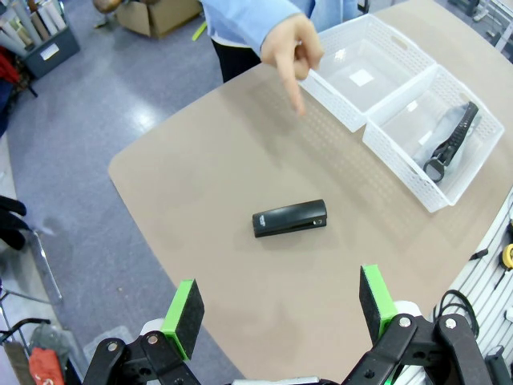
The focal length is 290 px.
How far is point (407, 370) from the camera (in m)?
0.48
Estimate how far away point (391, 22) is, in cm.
68.9
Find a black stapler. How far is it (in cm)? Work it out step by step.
Location: (305, 216)
Opposite edges: (253, 224), (326, 212)
Size in the image = √((326 - 253)² + (224 - 212)²) = 74 px
Physical size ≈ 11.2 cm
Depth = focal length × physical size / size in the image = 290 × 11.2 / 74 = 43.9 cm
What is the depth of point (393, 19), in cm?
69.5
